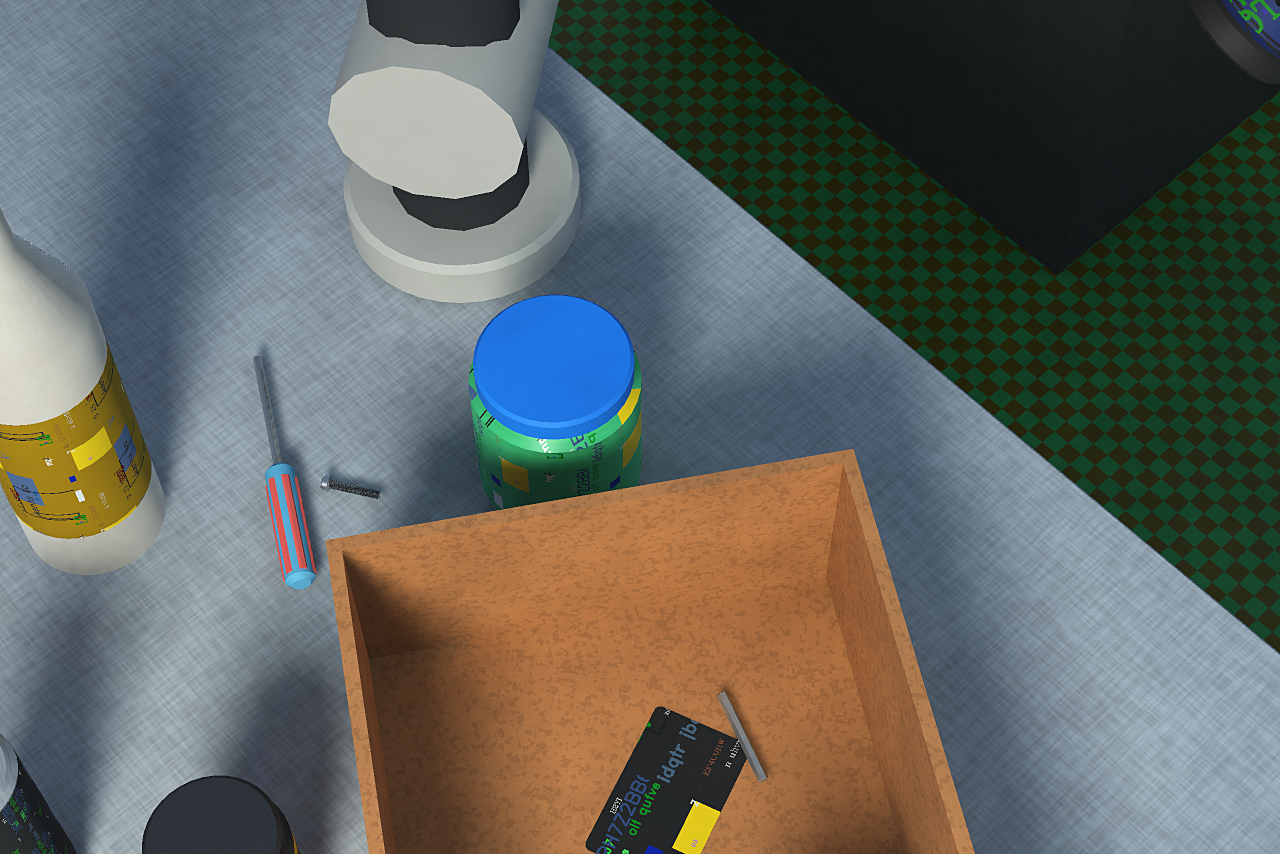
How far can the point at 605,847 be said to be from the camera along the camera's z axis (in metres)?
1.048

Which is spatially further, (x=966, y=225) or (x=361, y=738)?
(x=966, y=225)

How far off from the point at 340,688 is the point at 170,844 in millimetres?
174

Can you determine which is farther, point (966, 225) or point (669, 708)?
point (966, 225)

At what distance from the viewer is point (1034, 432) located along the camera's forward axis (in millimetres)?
2155

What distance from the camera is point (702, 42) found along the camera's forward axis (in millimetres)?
2441

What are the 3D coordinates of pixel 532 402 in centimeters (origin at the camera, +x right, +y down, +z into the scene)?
(-5.4, -1.2, 106.4)

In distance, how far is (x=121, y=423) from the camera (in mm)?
1062

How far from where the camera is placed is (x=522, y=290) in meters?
1.236

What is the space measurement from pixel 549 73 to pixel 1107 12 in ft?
2.627

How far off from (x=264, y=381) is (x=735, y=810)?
1.190ft

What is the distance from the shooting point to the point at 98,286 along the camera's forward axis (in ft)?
4.062

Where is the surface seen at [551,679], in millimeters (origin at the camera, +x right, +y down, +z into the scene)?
(-46, 131, 1098)

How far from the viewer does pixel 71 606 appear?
1125 mm

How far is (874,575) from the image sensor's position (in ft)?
3.288

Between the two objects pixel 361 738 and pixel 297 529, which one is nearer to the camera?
pixel 361 738

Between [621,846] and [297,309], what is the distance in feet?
1.250
